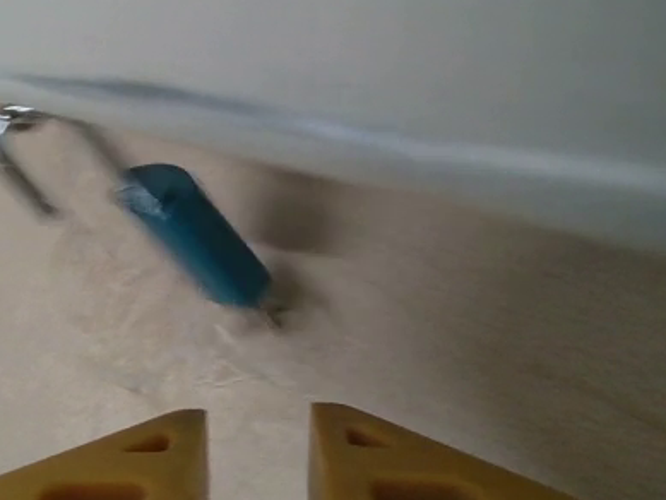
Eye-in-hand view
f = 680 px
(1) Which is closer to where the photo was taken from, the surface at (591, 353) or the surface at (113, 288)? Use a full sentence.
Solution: From the camera's viewpoint, the closer of the surface at (591, 353) and the surface at (113, 288) is the surface at (591, 353).
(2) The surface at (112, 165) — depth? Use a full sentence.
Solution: The depth of the surface at (112, 165) is 176 mm.
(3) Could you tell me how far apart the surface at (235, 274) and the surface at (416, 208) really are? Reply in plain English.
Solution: Straight-line distance, the surface at (235, 274) to the surface at (416, 208): 33 mm.
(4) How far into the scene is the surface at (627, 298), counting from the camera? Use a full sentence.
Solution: The z-distance from the camera to the surface at (627, 298) is 97 mm.
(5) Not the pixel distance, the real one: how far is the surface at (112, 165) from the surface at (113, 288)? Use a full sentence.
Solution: In the real scene, the surface at (112, 165) and the surface at (113, 288) are separated by 33 mm, point to point.
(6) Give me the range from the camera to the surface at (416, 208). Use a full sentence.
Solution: From the viewpoint of this photo, the surface at (416, 208) is 118 mm away.
